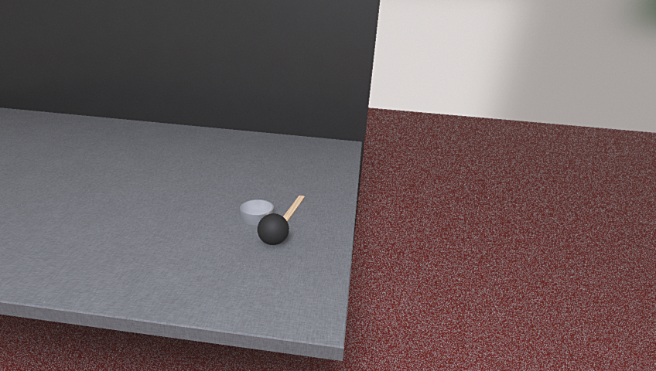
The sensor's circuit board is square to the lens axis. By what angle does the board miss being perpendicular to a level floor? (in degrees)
26
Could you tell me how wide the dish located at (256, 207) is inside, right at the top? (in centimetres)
7
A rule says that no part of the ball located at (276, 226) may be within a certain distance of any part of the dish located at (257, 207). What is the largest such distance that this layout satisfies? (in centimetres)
4
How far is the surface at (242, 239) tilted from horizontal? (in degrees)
0
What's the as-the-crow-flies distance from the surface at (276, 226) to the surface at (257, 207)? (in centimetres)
17
